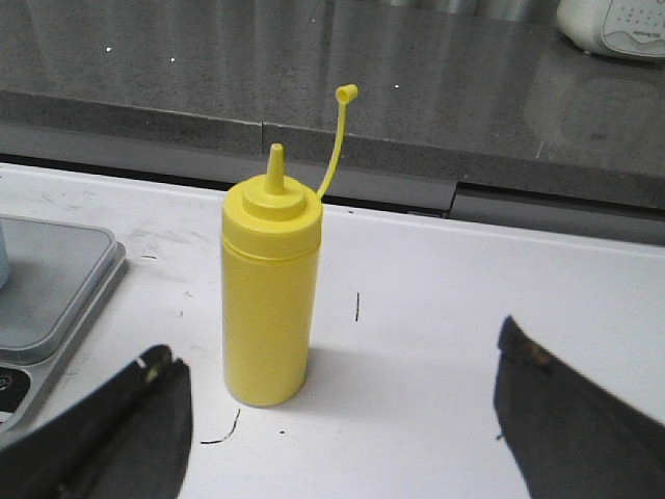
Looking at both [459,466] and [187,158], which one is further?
[187,158]

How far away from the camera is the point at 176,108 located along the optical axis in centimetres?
55.5

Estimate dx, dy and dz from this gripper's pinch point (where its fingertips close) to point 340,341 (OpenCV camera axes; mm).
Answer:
(7, 58, 325)

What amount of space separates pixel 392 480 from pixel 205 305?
0.709ft

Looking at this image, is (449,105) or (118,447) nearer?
(118,447)

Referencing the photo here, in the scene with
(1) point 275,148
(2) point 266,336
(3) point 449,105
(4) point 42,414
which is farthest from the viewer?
(3) point 449,105

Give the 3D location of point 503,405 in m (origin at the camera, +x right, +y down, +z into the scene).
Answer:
(0.037, 0.036, 0.111)

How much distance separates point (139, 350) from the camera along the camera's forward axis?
1.353ft

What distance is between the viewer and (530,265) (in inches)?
21.79

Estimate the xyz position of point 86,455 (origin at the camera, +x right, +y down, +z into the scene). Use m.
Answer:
(-0.034, 0.031, 0.073)

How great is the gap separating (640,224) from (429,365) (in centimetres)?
34.4

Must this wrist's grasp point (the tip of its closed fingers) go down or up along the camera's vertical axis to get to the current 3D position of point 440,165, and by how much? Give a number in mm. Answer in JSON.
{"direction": "up", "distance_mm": 110}

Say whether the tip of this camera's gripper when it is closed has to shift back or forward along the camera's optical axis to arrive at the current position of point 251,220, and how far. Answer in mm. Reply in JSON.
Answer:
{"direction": "forward", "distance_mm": 174}

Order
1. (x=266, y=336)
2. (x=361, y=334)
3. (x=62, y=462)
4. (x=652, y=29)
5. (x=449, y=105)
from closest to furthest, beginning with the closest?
(x=62, y=462) → (x=266, y=336) → (x=361, y=334) → (x=449, y=105) → (x=652, y=29)

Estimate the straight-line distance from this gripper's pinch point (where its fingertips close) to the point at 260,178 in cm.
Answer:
20.9

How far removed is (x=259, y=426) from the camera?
369 millimetres

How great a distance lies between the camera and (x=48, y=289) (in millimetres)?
407

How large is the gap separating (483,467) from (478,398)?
0.190 feet

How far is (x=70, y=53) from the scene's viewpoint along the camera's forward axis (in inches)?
25.42

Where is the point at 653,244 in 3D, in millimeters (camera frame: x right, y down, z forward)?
(383, 8, 611)

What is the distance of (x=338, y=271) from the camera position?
51.4 cm

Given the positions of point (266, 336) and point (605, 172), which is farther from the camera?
point (605, 172)

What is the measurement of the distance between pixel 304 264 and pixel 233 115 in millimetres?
303

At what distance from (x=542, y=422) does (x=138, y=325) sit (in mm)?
397

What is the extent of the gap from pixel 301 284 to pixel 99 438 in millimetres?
239

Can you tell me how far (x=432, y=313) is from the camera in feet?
1.579

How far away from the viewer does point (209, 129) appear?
553 mm
